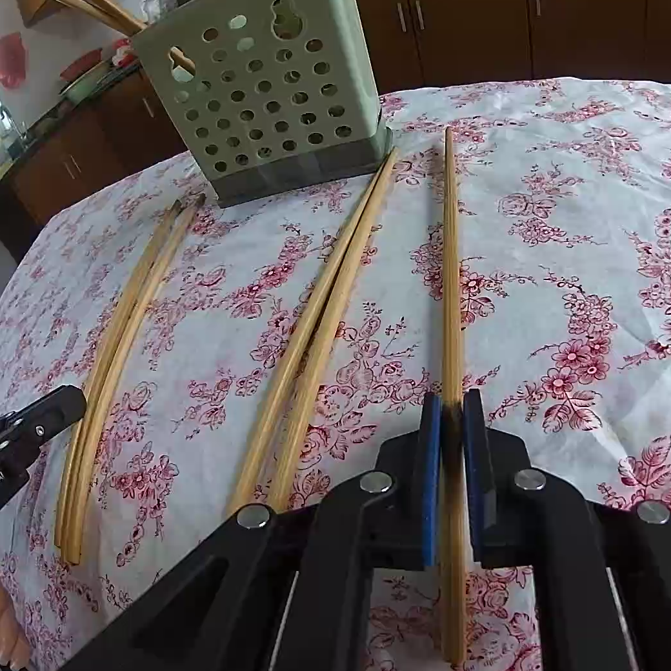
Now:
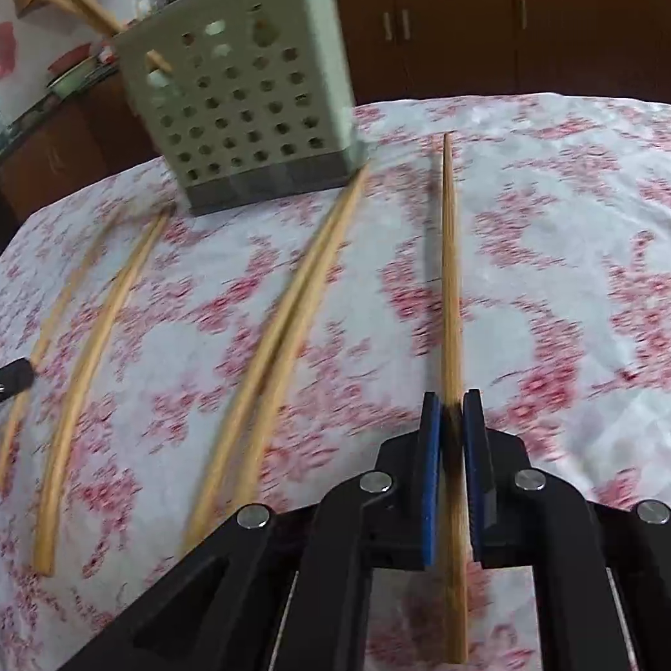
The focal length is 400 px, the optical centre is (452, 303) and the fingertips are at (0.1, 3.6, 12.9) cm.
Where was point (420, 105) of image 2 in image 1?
[442, 92]
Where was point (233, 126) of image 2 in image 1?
[259, 117]
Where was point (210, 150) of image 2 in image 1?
[237, 142]
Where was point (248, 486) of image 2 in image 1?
[289, 465]
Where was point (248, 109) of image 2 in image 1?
[273, 100]
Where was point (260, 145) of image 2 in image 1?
[287, 135]
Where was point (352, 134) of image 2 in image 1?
[378, 122]
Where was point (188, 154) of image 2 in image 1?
[215, 147]
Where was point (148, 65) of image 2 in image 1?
[171, 61]
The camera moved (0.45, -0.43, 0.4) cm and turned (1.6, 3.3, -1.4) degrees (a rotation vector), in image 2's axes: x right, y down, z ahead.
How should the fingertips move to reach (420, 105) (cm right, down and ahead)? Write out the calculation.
Same point in image 1: (442, 92)
Lens distortion: too large to triangulate
Depth: about 29.9 cm
Right of the camera: about -2.6 cm
Down from the camera: about -16.3 cm
From the fingertips = (right, down, depth) - fingertips = (-2.6, -16.3, 29.9) - (0.1, 3.6, 12.9) = (-2.7, -19.9, 17.0) cm
Would the fingertips close on that exact spot? no
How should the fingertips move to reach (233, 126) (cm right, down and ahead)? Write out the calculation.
Same point in image 1: (259, 117)
Lens distortion: too large to triangulate
Depth: about 18.9 cm
Right of the camera: about -12.7 cm
Down from the camera: about -10.3 cm
From the fingertips = (right, down, depth) - fingertips = (-12.7, -10.3, 18.9) - (0.1, 3.6, 12.9) = (-12.8, -13.9, 6.0) cm
Would the fingertips close on that exact spot? no
